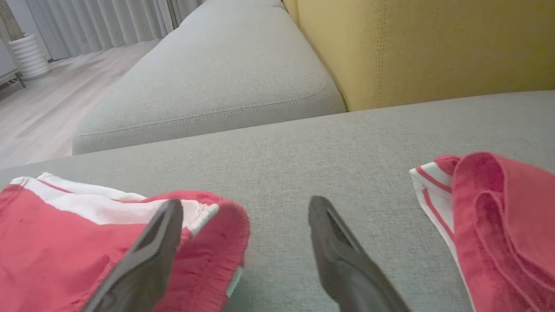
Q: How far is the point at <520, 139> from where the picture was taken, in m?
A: 0.302 m
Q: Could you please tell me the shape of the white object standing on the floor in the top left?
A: Roughly cylindrical, with a ribbed surface.
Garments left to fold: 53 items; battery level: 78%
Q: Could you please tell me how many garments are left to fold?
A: There are 53 items left to fold.
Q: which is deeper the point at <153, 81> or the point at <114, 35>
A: the point at <114, 35>
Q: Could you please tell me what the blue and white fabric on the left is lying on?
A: It's red and white, on a grey cushion.
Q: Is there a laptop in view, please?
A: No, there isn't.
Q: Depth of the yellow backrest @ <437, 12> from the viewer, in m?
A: 0.454 m
